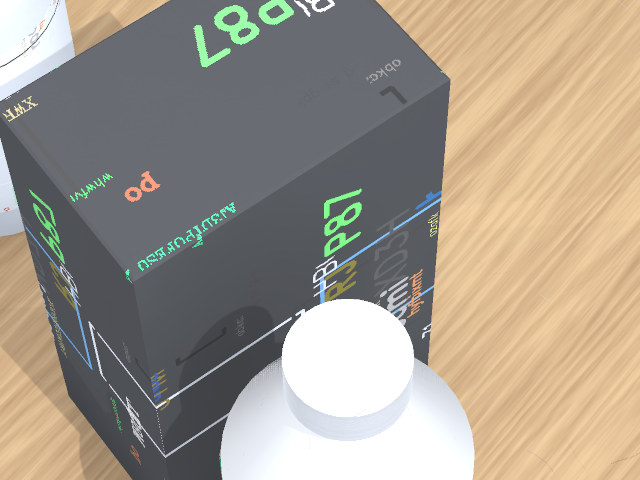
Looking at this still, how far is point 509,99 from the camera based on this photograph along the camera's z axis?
27.91 inches

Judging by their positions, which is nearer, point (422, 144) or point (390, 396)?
point (390, 396)

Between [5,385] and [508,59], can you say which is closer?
[5,385]

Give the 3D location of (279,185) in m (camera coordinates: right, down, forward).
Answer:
(-0.010, -0.013, 0.497)

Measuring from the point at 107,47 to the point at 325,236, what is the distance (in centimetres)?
7.4

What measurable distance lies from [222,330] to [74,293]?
45 mm

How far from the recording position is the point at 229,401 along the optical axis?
1.876 ft

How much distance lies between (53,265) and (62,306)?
2.5 cm

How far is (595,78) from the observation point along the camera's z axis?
2.339 feet

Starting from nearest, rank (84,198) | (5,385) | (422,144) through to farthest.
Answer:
1. (84,198)
2. (422,144)
3. (5,385)

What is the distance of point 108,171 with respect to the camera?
0.499 m

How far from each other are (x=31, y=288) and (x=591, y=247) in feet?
0.606

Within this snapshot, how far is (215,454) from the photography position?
0.593 metres

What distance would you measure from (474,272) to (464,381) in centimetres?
4.0

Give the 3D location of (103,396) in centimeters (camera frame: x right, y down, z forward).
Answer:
(-6.3, 4.6, 60.1)

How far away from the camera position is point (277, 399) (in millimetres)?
489

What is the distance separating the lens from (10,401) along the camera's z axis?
65.3cm

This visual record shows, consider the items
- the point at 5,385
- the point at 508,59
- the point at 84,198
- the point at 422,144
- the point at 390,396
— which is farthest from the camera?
the point at 508,59

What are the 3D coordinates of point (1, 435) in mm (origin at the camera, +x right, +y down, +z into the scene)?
(-100, 62, 647)

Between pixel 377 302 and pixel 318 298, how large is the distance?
0.108ft

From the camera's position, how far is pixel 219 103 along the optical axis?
20.02 inches

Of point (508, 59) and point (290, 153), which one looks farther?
point (508, 59)

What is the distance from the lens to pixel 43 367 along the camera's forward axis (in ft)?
2.162
